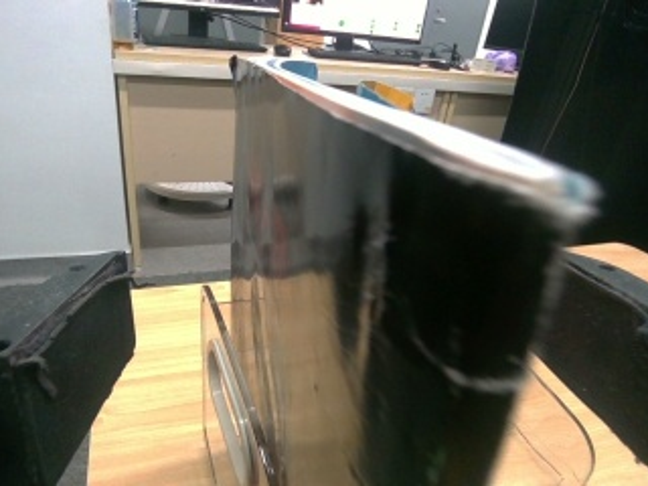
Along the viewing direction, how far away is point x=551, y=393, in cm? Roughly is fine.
42
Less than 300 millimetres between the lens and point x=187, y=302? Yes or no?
no
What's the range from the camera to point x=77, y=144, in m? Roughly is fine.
1.28
